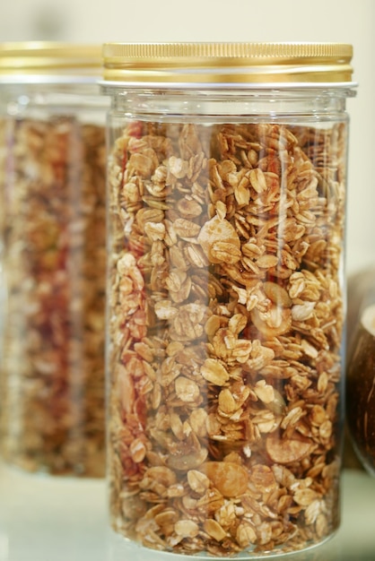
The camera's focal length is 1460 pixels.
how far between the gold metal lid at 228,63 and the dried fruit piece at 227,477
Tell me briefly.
Roughly 0.145 m.
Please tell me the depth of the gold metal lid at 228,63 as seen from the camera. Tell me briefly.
0.498 m, roughly.
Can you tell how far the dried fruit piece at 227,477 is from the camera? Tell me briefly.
About 0.518 m.
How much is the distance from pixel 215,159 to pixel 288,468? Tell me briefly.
They're about 0.115 m apart.
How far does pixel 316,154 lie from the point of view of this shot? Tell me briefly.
Depth: 0.520 m.
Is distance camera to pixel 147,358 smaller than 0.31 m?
No.
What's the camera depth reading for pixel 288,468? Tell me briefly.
That's 0.526 m.
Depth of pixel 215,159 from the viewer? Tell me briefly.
Maybe 0.504 m.
